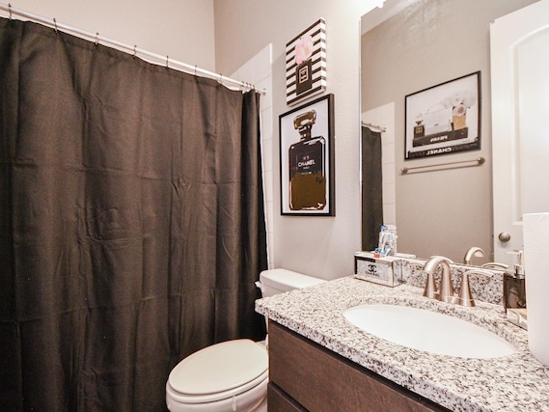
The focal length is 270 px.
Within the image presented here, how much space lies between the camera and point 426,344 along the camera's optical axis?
69cm

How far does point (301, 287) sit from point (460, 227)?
64 centimetres

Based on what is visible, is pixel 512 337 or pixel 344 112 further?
pixel 344 112

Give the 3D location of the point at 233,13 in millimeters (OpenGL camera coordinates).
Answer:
(-288, 1348, -1884)

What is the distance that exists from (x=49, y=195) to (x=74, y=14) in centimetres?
124

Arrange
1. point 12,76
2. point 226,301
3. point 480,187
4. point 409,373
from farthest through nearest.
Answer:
point 226,301 → point 12,76 → point 480,187 → point 409,373

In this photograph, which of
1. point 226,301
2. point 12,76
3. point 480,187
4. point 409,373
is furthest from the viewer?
point 226,301

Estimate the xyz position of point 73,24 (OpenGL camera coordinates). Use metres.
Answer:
(-1.18, 1.07, -1.61)

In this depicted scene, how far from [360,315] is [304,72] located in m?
1.06

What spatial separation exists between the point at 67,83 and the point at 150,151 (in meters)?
0.39

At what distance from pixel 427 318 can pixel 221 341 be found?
3.61ft

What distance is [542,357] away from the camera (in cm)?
44

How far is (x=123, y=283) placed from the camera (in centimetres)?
118

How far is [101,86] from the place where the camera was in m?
1.17

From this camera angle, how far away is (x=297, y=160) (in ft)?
4.42

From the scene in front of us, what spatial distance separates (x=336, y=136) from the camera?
3.82 ft

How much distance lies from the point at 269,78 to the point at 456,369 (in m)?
1.55

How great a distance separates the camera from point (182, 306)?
1348mm

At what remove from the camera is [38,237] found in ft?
3.39

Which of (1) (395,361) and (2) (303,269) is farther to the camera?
(2) (303,269)

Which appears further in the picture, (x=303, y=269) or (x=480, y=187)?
(x=303, y=269)

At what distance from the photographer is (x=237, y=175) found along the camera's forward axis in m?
1.49

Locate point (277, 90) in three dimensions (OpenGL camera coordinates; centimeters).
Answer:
(2, 65, -150)
